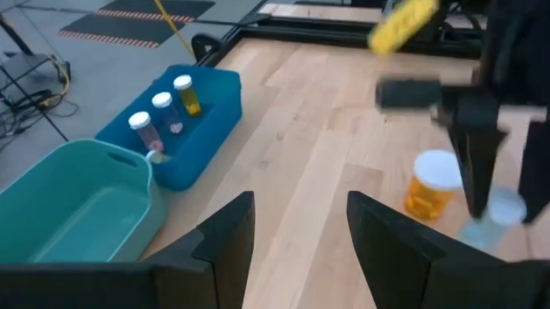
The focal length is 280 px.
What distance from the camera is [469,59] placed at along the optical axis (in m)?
0.472

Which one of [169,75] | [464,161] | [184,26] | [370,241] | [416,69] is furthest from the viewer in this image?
[184,26]

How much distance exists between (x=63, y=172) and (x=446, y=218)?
434mm

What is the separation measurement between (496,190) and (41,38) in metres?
3.975

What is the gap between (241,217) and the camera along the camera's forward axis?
0.082 meters

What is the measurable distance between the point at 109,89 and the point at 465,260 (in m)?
2.512

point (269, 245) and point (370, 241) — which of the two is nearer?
point (370, 241)

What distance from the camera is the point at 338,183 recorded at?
1.122ft

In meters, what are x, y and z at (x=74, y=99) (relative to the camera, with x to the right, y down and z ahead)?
(-1.507, -0.415, 2.123)

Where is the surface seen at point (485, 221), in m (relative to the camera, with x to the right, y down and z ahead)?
(0.153, 0.049, 0.202)

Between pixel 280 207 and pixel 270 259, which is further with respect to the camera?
pixel 280 207

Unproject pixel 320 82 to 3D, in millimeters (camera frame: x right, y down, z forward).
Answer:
(76, -122, 481)

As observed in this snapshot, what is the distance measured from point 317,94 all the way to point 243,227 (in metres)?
0.401

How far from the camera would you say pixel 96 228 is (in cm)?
33.7

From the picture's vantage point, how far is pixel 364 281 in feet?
0.869

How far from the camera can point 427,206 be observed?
0.282m

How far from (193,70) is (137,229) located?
25.7cm

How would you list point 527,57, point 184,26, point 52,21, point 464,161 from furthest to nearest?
point 52,21 > point 184,26 > point 464,161 > point 527,57

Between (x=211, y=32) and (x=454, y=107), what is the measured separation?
107.38 inches

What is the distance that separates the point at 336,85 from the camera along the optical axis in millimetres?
472

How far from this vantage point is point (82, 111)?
78.66 inches

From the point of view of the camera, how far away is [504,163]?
0.332m

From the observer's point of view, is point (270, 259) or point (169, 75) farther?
point (169, 75)
